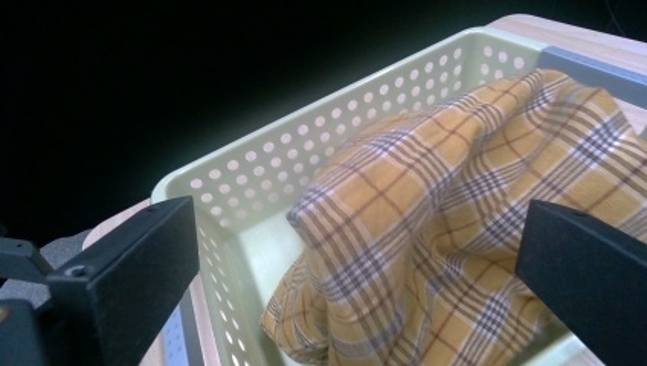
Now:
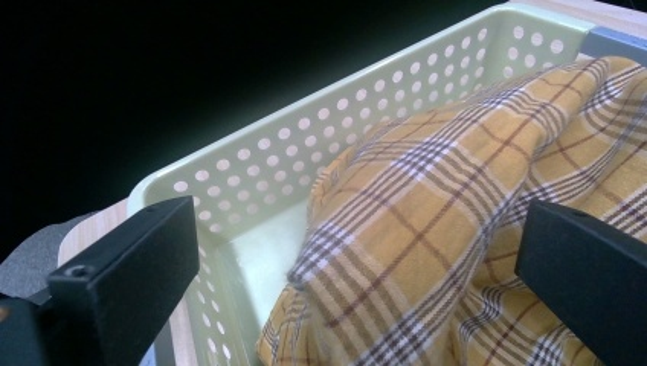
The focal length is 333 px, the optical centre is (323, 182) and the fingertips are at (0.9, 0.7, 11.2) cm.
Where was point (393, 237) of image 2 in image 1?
[361, 193]
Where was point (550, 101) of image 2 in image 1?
[491, 103]
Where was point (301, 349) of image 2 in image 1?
[298, 305]
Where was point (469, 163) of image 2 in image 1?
[421, 146]
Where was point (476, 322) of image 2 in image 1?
[441, 281]
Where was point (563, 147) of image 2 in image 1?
[509, 140]
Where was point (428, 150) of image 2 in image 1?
[391, 137]
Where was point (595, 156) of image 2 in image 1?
[532, 146]
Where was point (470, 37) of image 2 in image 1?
[447, 55]
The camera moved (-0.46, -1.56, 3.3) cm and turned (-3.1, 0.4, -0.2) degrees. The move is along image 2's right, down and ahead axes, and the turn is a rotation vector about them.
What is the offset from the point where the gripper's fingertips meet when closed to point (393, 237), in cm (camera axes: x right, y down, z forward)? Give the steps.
Same point in image 1: (361, 193)
Lens distortion: small
Without the rotation = (361, 193) rotated by (3.1, -0.4, 0.2) degrees = (359, 175)
Parallax in y = 175 − 237 = -62 px
Pixels from centre = 175 − 182 = -7 px
Depth = (focal length × move down − pixels from centre × move ahead) ÷ parallax = (333 × (-1.56) − (-7) × 3.3) ÷ (-62) = (-519.48 − (-23.1)) ÷ (-62) = -496.38 ÷ (-62) = 8.0 cm
Right of the camera = (x − centre x) × depth ÷ focal length = (393 − 323) × 8.0 ÷ 333 = 1.7 cm
Down from the camera = (y − centre y) × depth ÷ focal length = (237 − 182) × 8.0 ÷ 333 = 1.3 cm
From the fingertips = (right, down, depth) − fingertips = (1.7, 1.3, 8.0) − (0.9, 0.7, 11.2) = (0.8, 0.6, -3.2) cm
If I closed now, would that point be between the fingertips? maybe
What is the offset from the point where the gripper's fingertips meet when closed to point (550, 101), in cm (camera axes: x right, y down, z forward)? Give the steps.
Same point in image 1: (491, 103)
Lens distortion: small
Without the rotation = (491, 103) rotated by (3.1, -0.4, 0.2) degrees = (491, 85)
Parallax in x = 491 − 550 = -59 px
Pixels from centre = 491 − 323 = 168 px
Depth = (focal length × move right − pixels from centre × move ahead) ÷ parallax = (333 × (-0.46) − 168 × 3.3) ÷ (-59) = (-153.18 − 554.4) ÷ (-59) = -707.58 ÷ (-59) = 12.0 cm
Right of the camera = (x − centre x) × depth ÷ focal length = (550 − 323) × 12.0 ÷ 333 = 8.2 cm
Down from the camera = (y − centre y) × depth ÷ focal length = (101 − 182) × 12.0 ÷ 333 = -2.9 cm
From the fingertips = (right, down, depth) − fingertips = (8.2, -2.9, 12.0) − (0.9, 0.7, 11.2) = (7.3, -3.6, 0.8) cm
If I closed now, would that point be between the fingertips? no
